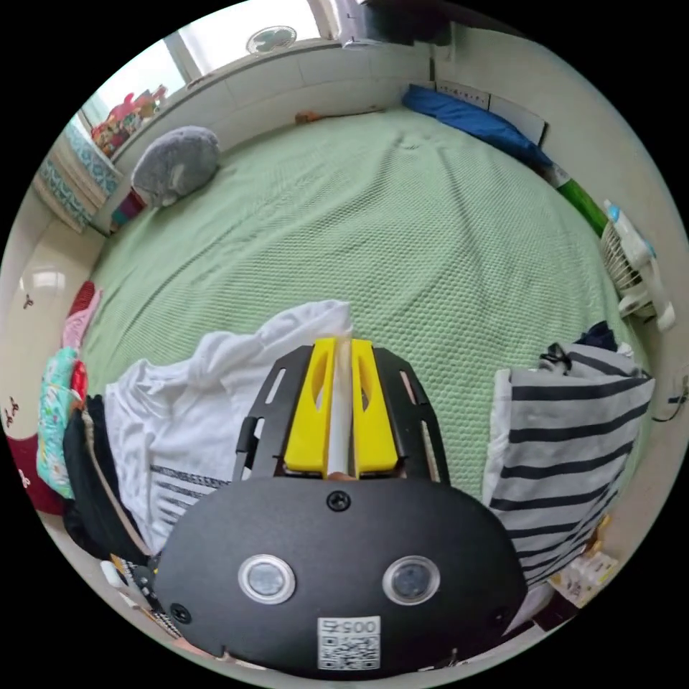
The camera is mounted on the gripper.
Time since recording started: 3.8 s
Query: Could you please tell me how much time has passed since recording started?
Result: 3.8 seconds
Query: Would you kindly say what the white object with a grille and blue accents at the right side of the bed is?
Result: A small electric fan
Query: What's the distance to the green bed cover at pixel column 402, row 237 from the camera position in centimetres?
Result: About 22.7 cm from the camera.
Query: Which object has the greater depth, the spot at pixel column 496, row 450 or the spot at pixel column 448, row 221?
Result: The spot at pixel column 448, row 221.
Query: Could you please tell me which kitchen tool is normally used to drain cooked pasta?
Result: A colander
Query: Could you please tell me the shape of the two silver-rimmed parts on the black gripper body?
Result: Round
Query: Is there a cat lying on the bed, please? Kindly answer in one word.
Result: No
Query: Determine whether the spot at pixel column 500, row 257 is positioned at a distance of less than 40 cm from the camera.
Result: yep
